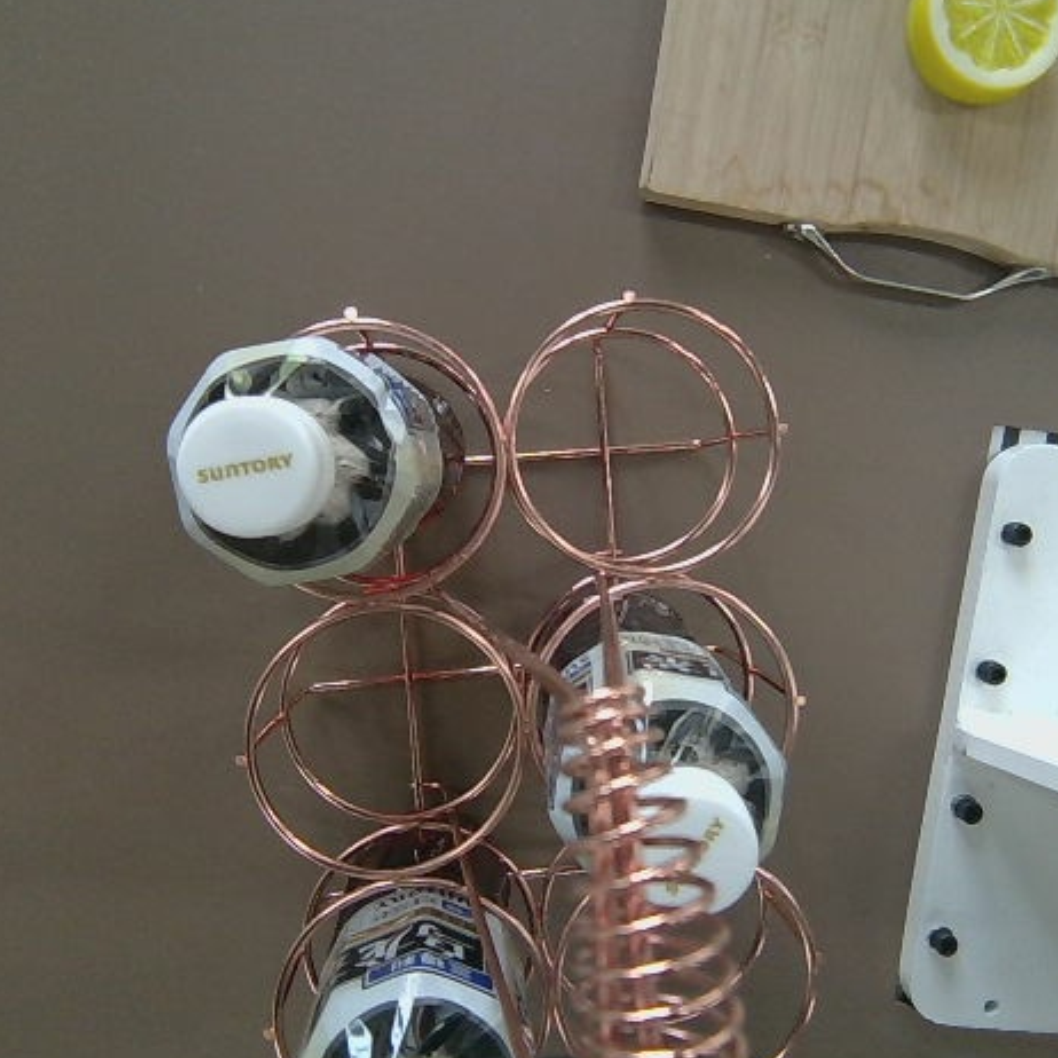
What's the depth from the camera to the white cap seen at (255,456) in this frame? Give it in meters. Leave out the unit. 0.23
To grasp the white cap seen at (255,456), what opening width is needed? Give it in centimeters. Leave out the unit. 3
